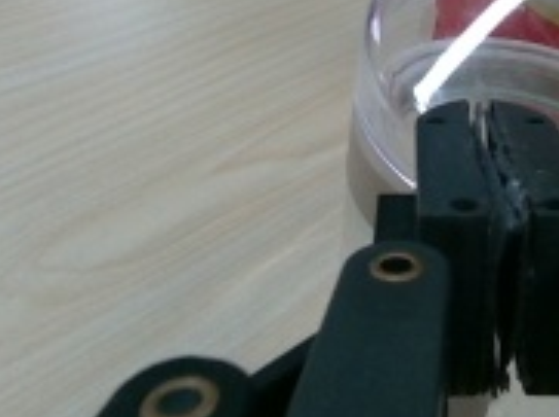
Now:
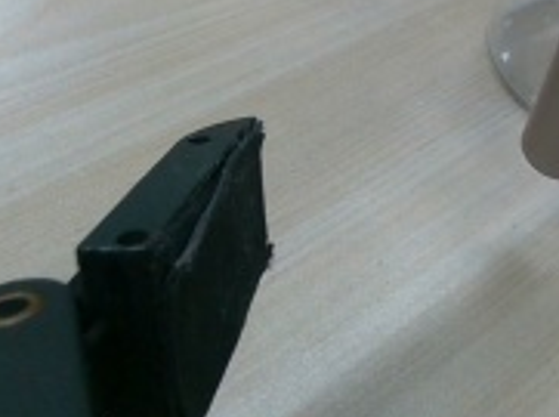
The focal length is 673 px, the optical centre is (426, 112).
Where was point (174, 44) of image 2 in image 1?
out of view
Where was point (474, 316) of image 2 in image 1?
out of view
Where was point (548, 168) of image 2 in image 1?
out of view
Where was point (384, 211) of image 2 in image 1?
out of view
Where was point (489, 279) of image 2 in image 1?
out of view
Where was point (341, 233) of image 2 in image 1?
out of view
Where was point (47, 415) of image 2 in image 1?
on the gripper
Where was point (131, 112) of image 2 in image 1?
out of view
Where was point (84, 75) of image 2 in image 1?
out of view
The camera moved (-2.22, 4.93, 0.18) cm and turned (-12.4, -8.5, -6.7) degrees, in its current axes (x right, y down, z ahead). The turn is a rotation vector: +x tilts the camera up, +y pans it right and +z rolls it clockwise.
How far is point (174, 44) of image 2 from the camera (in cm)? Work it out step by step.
Same point in image 1: out of view, so can't triangulate
Estimated depth ≈ 19.9 cm
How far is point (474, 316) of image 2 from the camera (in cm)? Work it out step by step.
Same point in image 1: out of view, so can't triangulate
Estimated depth ≈ 15.5 cm
